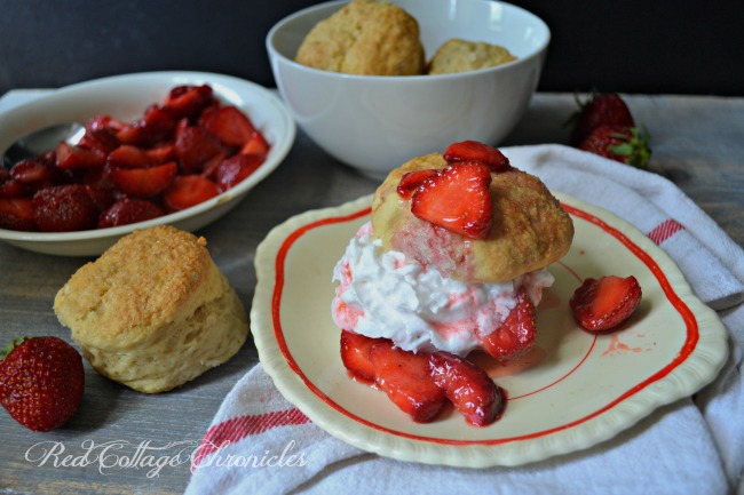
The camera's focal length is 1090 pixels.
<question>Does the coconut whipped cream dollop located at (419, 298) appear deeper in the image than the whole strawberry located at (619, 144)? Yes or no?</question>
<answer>no</answer>
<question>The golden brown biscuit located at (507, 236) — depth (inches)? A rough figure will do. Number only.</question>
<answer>15</answer>
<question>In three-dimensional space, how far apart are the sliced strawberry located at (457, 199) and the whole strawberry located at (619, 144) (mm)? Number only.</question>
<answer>185</answer>
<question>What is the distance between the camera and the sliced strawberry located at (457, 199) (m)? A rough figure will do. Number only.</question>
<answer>0.37</answer>
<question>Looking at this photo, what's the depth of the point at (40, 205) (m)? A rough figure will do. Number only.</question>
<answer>0.48</answer>
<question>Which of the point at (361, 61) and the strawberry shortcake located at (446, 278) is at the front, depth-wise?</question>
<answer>strawberry shortcake located at (446, 278)</answer>
